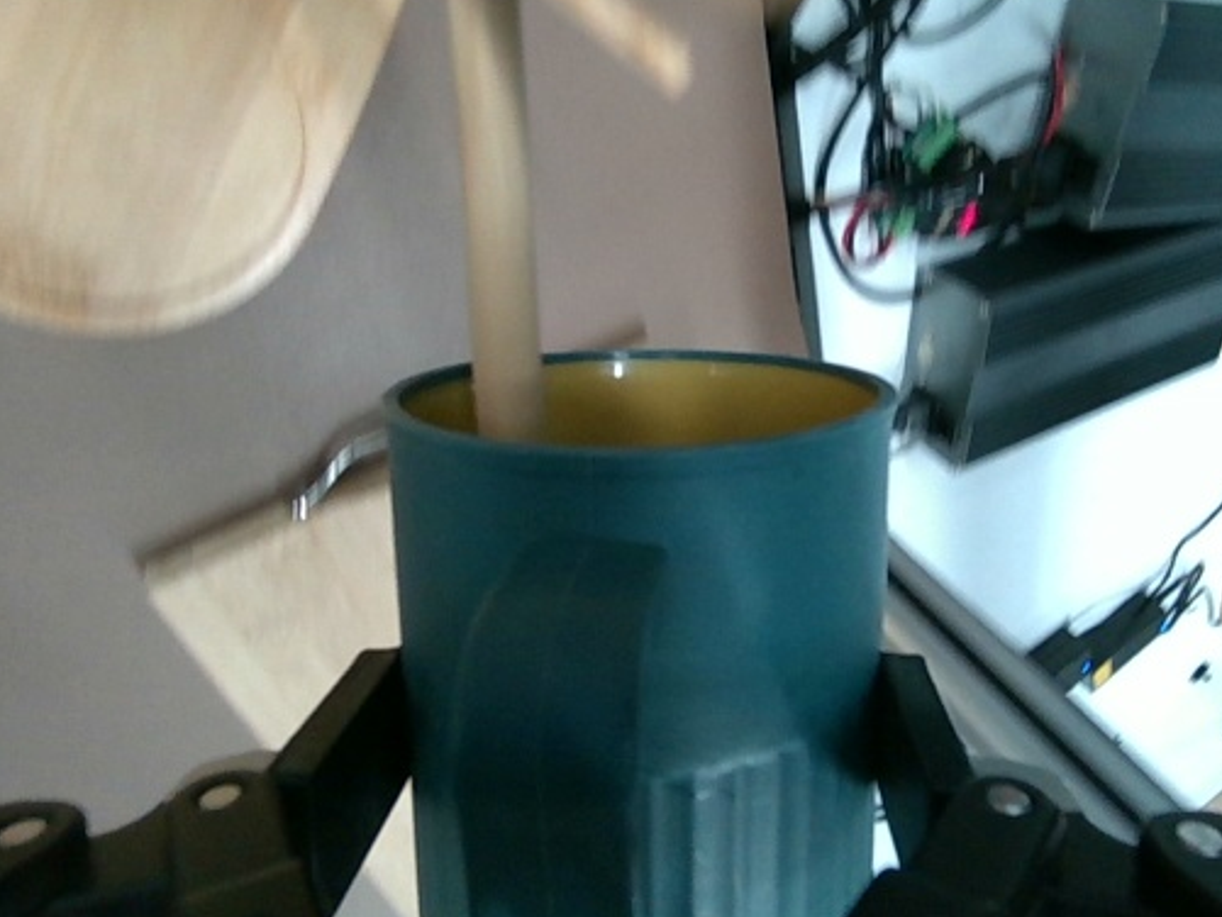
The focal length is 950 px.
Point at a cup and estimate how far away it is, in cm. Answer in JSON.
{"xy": [637, 635], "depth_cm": 10.6}
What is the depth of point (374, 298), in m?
0.38
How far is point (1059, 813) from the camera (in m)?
0.11
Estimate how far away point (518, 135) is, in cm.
12.4
